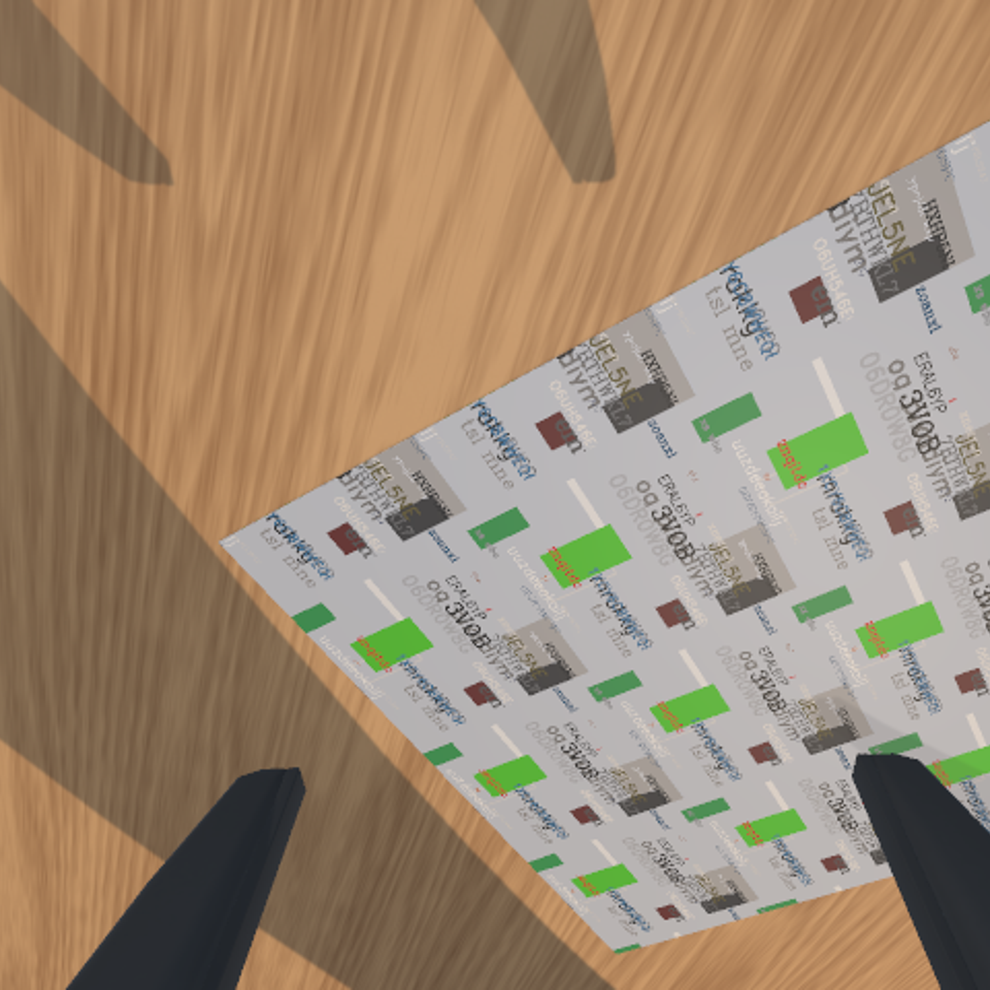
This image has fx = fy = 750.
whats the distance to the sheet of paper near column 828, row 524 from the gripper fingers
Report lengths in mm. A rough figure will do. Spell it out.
One hundred eight millimetres
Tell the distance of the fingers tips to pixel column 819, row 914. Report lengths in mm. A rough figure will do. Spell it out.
Two hundred eighteen millimetres
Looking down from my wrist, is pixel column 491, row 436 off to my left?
Yes
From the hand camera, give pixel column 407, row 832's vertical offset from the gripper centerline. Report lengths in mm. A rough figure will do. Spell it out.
One hundred thirty-seven millimetres down
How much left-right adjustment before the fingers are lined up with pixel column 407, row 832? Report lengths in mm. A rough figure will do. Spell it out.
Fifty-two millimetres to the left
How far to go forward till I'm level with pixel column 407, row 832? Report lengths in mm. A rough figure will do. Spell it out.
Ninety-four millimetres
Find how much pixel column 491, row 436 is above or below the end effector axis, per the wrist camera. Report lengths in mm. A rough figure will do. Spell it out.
Six millimetres up
